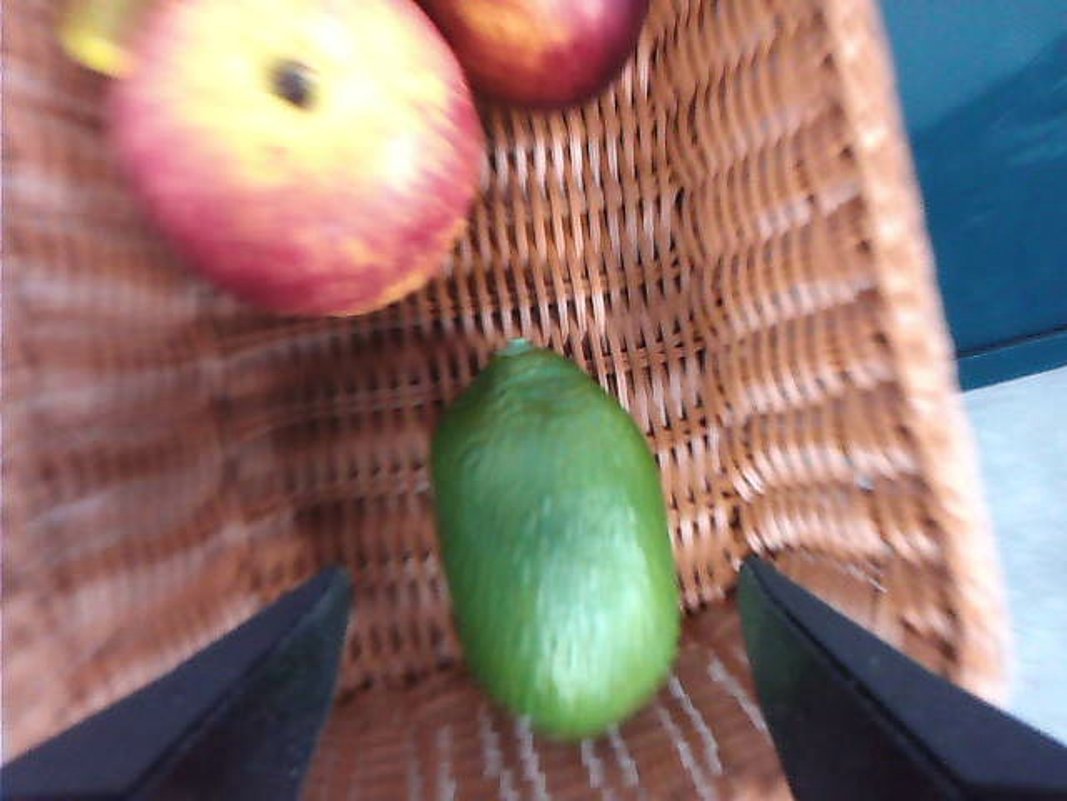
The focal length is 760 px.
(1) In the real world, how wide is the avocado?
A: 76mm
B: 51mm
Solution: B: 51mm
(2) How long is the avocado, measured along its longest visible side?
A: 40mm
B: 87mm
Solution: B: 87mm
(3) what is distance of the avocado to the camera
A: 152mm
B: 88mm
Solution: A: 152mm
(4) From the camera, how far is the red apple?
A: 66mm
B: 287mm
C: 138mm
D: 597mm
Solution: C: 138mm
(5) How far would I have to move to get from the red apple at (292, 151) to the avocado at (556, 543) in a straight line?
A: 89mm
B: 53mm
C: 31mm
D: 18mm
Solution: A: 89mm
